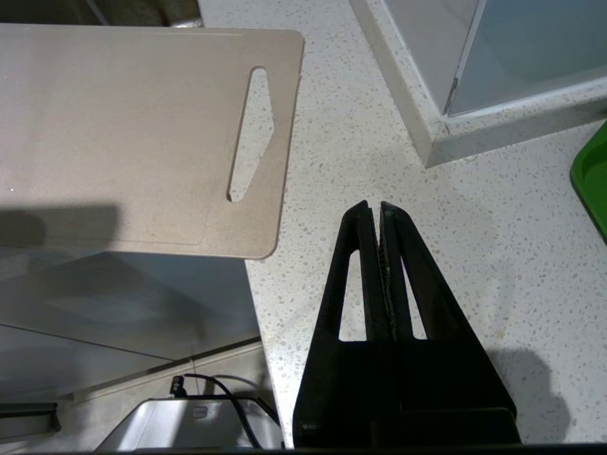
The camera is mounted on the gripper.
Input: At what distance from the camera does the spot at pixel (9, 198) appear?
Options: 7 cm | 13 cm | 38 cm | 22 cm
Output: 38 cm
Input: Which of the spot at pixel (191, 282) and the spot at pixel (315, 219) is at the front, depth-wise?
Options: the spot at pixel (191, 282) | the spot at pixel (315, 219)
Output: the spot at pixel (315, 219)
Input: Compute the depth of the spot at pixel (556, 142) in camera coordinates.
Options: 22 cm | 36 cm
Output: 36 cm
Input: Estimate the camera's range to the spot at pixel (566, 19).
Options: 3 cm | 12 cm | 25 cm | 6 cm
Output: 25 cm
Input: Does the spot at pixel (317, 273) appear closer to the camera than the spot at pixel (49, 394) in this picture?
Options: Yes | No
Output: Yes
Input: Find the real distance, not the image one, between the spot at pixel (317, 273) and the spot at pixel (49, 394).
Options: 107 cm | 60 cm | 191 cm
Output: 107 cm
